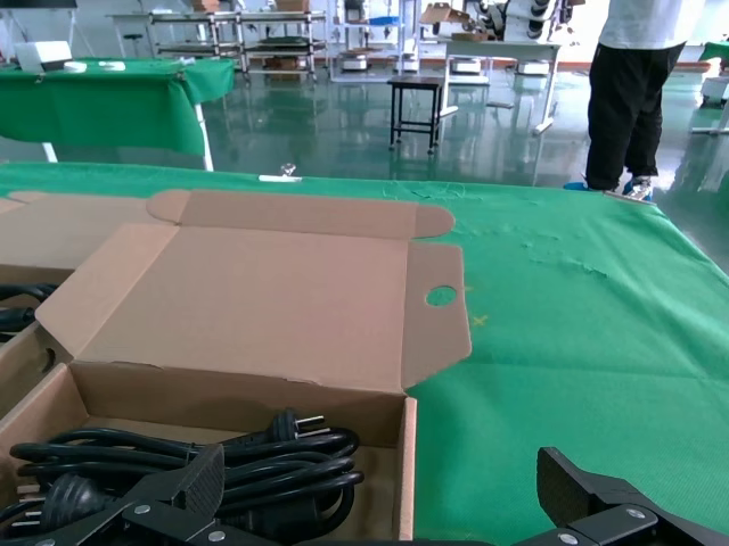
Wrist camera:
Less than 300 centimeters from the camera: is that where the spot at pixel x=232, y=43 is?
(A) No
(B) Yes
A

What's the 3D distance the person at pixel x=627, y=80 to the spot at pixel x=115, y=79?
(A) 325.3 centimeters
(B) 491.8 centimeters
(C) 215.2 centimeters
C

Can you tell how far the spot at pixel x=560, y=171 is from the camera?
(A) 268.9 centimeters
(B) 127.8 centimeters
A

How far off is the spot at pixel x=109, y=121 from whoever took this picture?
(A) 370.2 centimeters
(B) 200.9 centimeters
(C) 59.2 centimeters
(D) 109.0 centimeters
B

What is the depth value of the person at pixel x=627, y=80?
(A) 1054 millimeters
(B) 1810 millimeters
B

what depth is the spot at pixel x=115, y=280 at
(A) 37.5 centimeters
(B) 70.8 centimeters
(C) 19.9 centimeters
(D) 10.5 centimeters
A

